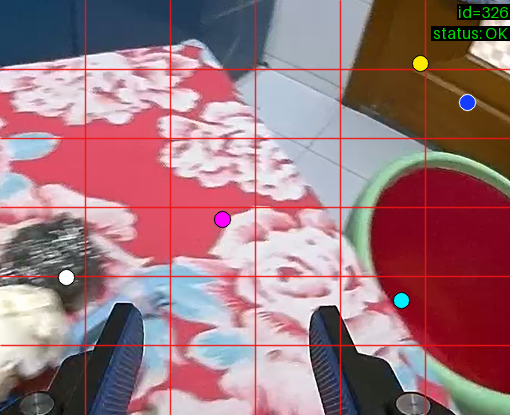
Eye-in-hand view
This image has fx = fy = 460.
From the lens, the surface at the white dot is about 20 cm away.
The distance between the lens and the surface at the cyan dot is 52 cm.
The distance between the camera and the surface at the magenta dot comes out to 28 cm.
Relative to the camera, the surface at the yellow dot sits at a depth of 121 cm.
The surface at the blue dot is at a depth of 120 cm.
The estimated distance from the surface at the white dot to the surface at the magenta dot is 11 cm.
